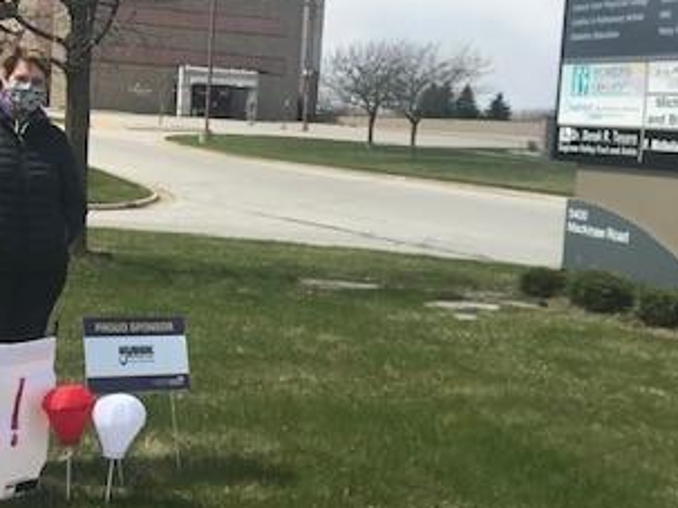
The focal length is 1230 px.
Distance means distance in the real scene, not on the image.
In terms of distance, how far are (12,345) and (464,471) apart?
7.19ft

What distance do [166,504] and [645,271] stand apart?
724 cm

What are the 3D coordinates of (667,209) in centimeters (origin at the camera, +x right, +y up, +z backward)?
(286, 39, -1106)

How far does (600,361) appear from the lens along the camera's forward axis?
8642mm

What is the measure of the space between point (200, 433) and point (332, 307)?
455 cm

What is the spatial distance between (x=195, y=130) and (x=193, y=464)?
60.1m

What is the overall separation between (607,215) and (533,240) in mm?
10457

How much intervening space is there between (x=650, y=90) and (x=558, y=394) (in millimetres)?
4517

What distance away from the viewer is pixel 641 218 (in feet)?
37.0

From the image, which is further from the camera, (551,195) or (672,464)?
(551,195)

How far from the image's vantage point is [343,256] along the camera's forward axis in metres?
16.0

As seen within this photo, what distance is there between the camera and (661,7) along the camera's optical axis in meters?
11.0

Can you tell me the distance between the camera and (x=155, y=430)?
6.00 m

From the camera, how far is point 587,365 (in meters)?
8.44

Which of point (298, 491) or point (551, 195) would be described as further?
point (551, 195)

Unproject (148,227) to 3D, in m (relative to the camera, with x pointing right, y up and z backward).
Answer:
(-3.02, 0.42, -19.33)

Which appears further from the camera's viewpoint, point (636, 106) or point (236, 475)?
point (636, 106)

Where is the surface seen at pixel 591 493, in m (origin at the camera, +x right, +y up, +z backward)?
(1.11, -1.05, -5.56)

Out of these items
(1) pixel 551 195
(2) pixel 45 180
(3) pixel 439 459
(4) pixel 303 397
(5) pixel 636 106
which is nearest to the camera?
(2) pixel 45 180

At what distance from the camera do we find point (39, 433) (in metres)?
4.79

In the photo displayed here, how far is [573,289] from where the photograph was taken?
11.3 m

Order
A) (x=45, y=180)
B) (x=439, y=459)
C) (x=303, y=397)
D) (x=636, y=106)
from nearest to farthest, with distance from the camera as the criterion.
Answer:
1. (x=45, y=180)
2. (x=439, y=459)
3. (x=303, y=397)
4. (x=636, y=106)

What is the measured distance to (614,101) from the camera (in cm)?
1147
